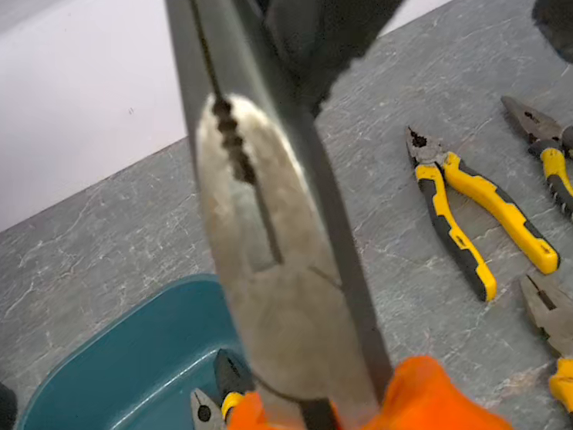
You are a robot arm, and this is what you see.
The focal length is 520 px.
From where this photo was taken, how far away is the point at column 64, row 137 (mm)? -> 603
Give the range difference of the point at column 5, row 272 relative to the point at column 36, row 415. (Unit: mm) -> 242
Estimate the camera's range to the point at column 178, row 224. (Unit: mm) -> 502
